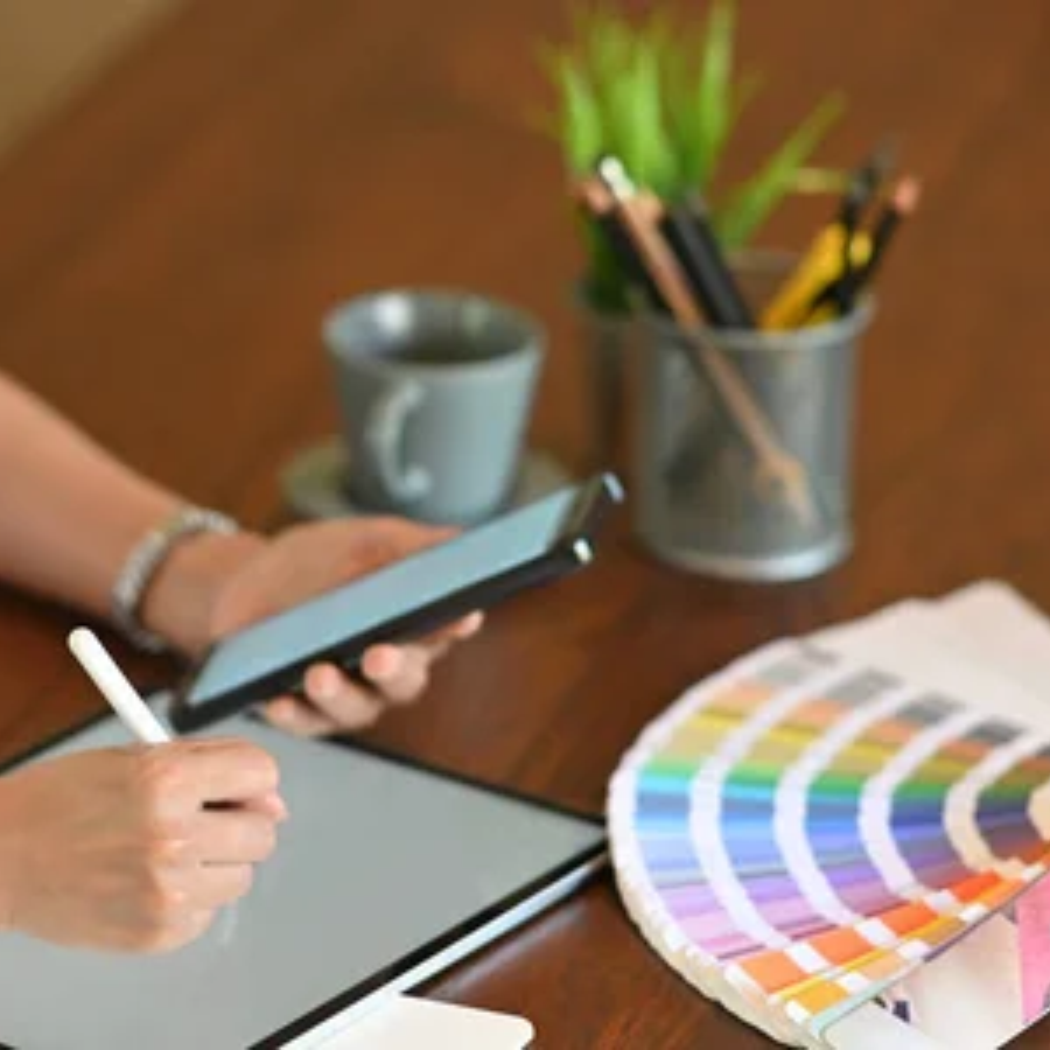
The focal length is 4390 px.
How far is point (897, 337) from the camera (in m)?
1.586
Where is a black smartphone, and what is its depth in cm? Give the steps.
Location: (397, 603)
Opposite edges: (166, 708), (621, 498)
Apparent size = √((621 − 166)² + (708 − 498)²) = 501 px
Actual size ≈ 14.9 cm
Depth = focal length × actual size ÷ apparent size = 4390 × 14.9 ÷ 501 = 130.6 cm
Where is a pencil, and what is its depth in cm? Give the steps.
Location: (698, 337)
Opposite edges: (600, 166), (813, 523)
Apparent size = √((813 − 600)² + (523 − 166)²) = 416 px
Actual size ≈ 13.4 cm
Depth = focal length × actual size ÷ apparent size = 4390 × 13.4 ÷ 416 = 141.4 cm
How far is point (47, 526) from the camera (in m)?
1.441
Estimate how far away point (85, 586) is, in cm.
142.2
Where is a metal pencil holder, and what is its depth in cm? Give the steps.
Location: (726, 467)
Opposite edges: (729, 579), (768, 260)
Apparent size = √((768 − 729)² + (579 − 260)²) = 321 px
Actual size ≈ 10.4 cm
Depth = focal length × actual size ÷ apparent size = 4390 × 10.4 ÷ 321 = 142.2 cm
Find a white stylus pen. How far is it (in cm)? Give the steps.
Location: (131, 715)
Opposite edges: (82, 628), (236, 932)
Apparent size = √((236 − 82)² + (932 − 628)²) = 341 px
Actual size ≈ 9.5 cm
Depth = focal length × actual size ÷ apparent size = 4390 × 9.5 ÷ 341 = 122.3 cm
